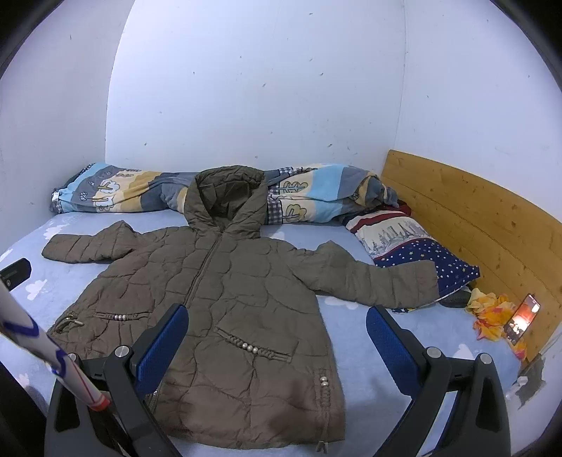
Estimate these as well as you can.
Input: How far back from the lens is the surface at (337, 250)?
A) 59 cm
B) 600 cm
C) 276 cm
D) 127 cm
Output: A) 59 cm
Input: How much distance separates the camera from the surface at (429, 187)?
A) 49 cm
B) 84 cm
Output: B) 84 cm
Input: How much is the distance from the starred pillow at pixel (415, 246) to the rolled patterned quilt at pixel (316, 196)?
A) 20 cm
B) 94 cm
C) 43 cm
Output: C) 43 cm
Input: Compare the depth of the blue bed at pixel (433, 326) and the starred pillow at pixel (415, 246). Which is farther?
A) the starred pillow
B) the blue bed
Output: A) the starred pillow
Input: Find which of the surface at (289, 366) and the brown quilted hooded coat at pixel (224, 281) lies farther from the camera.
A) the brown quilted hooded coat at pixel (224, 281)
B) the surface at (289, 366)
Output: A) the brown quilted hooded coat at pixel (224, 281)
